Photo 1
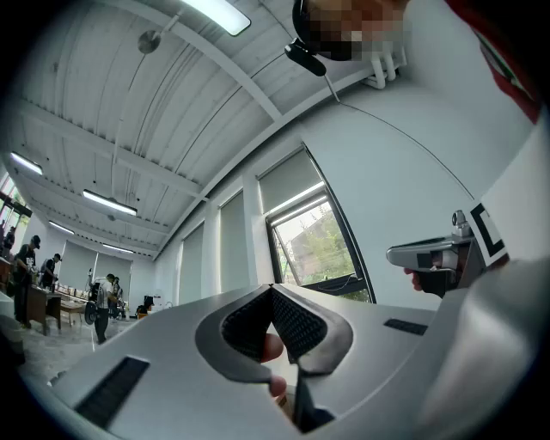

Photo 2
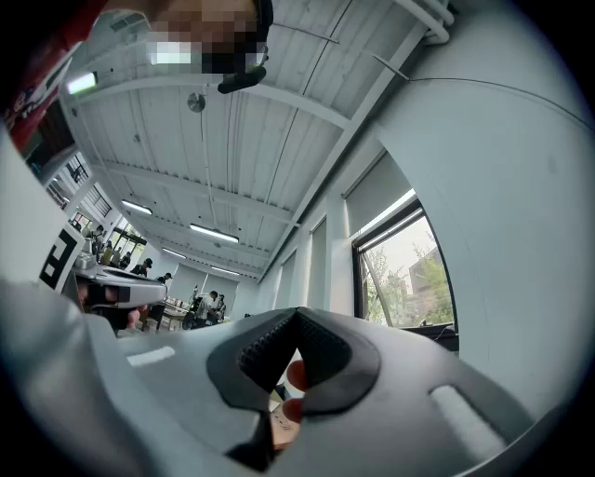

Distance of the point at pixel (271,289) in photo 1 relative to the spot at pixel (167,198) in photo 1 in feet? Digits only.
9.4
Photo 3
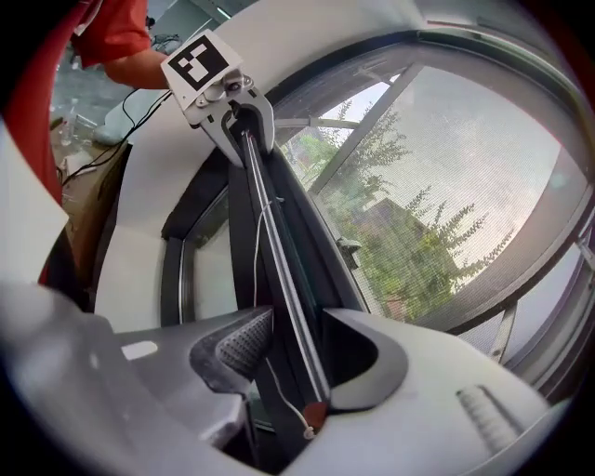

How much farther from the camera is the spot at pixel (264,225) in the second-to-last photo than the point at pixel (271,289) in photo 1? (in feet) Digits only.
9.2
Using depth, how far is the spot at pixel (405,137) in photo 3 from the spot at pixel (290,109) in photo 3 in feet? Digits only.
1.2
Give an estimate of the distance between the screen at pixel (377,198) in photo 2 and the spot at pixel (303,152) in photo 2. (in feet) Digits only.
3.4
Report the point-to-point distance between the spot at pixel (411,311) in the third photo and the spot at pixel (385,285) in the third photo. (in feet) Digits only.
0.4
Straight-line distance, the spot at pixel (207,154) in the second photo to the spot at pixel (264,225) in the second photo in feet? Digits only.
5.5
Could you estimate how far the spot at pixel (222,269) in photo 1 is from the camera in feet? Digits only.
5.4
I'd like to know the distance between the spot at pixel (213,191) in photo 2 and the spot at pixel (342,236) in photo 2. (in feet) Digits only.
7.0
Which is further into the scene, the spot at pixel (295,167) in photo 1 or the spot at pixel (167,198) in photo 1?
spot at pixel (167,198) in photo 1
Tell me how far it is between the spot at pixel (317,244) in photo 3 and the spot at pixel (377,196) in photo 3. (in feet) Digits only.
1.4
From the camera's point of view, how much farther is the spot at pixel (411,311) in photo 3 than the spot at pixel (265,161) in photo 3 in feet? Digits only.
0.4
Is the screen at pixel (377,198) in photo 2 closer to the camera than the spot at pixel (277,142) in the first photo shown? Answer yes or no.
Yes
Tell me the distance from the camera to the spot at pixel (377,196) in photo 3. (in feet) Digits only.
1.3
